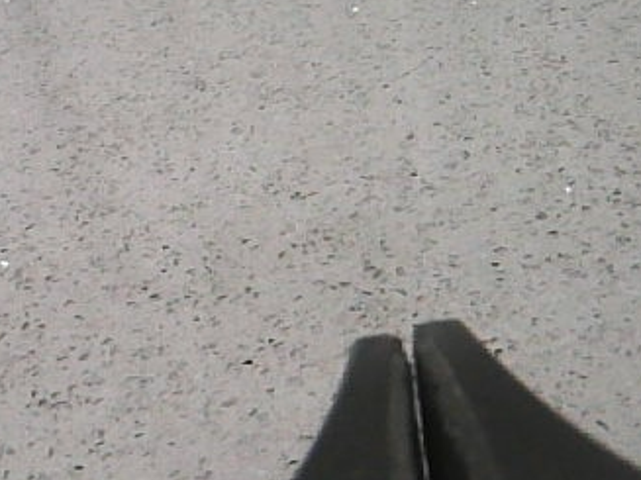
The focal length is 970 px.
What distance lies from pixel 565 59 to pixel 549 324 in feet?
0.39

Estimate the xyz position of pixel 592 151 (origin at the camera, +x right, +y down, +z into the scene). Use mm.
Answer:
(73, -24, 259)

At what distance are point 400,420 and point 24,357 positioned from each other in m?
0.15

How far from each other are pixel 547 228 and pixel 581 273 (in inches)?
0.71

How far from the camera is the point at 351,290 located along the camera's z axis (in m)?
0.23

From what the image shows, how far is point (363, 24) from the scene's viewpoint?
342 millimetres

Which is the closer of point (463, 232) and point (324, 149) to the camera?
point (463, 232)

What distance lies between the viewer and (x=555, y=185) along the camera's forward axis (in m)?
0.25

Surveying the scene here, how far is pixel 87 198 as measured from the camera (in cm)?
27.9

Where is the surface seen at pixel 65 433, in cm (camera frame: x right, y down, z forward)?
(-5.4, 4.1, 20.8)

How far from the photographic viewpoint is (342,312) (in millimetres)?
225

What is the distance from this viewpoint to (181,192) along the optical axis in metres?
0.27

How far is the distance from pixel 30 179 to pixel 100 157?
0.85 inches

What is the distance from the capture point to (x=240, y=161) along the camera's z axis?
0.28 m

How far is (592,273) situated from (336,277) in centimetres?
6.0

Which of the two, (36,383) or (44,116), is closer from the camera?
(36,383)

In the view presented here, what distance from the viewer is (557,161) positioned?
0.26 m

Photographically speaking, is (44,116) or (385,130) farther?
(44,116)

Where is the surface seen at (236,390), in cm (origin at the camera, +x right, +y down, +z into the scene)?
(-1.8, 3.2, 21.1)

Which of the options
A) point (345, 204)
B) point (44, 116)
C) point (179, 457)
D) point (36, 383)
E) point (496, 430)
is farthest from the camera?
point (44, 116)

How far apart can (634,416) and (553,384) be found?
0.02 m

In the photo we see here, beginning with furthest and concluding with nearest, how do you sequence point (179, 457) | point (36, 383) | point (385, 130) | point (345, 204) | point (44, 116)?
point (44, 116) > point (385, 130) > point (345, 204) > point (36, 383) > point (179, 457)

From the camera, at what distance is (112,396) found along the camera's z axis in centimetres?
21.5
